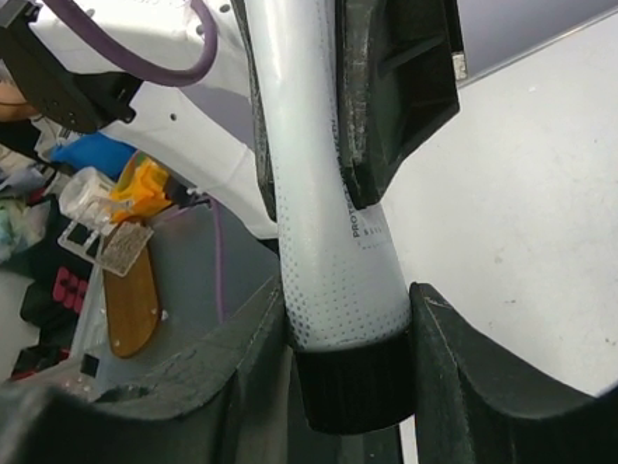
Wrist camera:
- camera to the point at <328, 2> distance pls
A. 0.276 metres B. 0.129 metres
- B. 0.129 metres
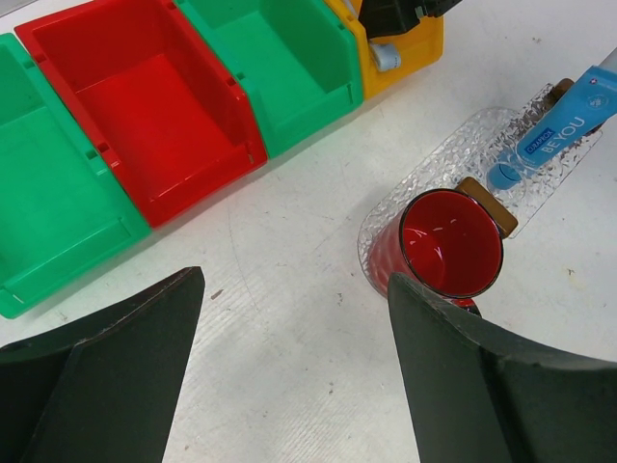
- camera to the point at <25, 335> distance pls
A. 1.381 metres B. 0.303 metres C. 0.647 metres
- B. 0.303 metres
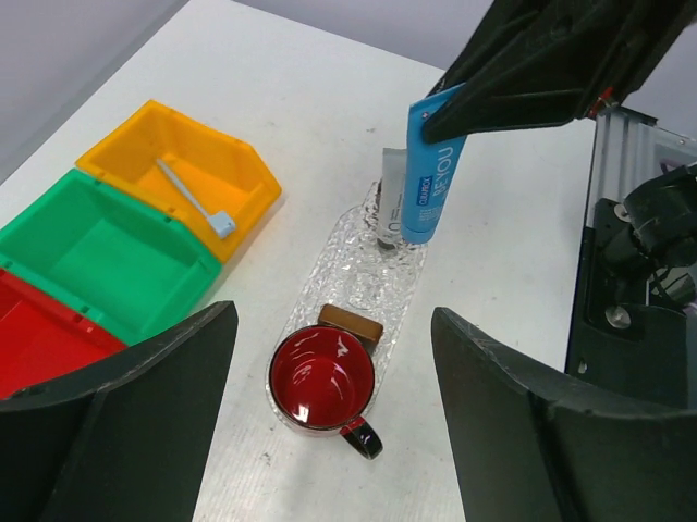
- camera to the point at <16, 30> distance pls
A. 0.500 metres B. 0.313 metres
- A. 0.500 metres
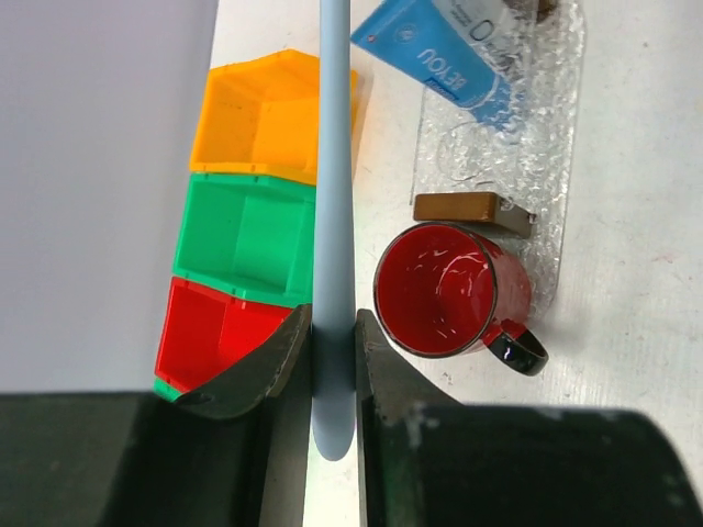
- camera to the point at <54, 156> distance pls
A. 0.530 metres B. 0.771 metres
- A. 0.530 metres
